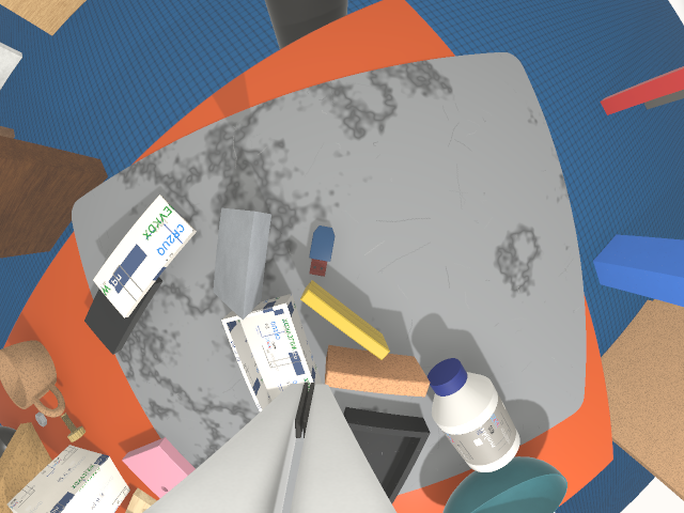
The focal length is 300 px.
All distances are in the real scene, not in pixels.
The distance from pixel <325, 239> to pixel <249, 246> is 2.5 inches.
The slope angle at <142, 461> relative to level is 0°.
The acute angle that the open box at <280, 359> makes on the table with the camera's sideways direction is 74°.
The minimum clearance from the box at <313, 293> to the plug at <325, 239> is 0.2 inches.
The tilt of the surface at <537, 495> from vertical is 24°.
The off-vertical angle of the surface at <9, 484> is 34°.
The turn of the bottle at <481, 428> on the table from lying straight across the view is 55°.
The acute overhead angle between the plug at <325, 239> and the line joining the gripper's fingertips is 80°.
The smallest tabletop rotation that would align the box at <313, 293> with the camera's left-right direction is 39°.
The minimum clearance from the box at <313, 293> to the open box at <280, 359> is 0.4 inches.
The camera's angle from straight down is 6°.
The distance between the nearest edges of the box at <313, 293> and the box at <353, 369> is 0.3 inches.
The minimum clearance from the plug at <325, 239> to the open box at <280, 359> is 0.9 inches.
